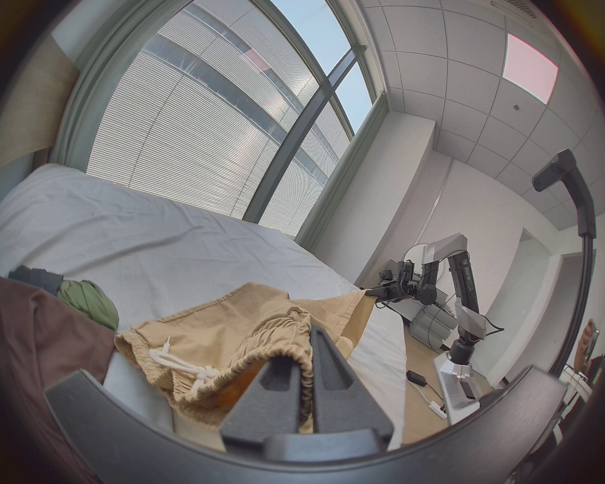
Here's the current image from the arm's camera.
pixel (383, 184) depth	2.0 metres.
viewer distance to pixel (358, 274)	2.0 metres.
Euclidean pixel (383, 184)–pixel (288, 156)	1.4 metres.
sensor-to-pixel (417, 115) distance	1.8 metres.
pixel (168, 262) distance to camera	0.4 metres.
nearer the camera, pixel (288, 156) or pixel (293, 172)	Pixel (288, 156).
point-to-point distance pixel (168, 262)–pixel (430, 187)	3.4 metres.
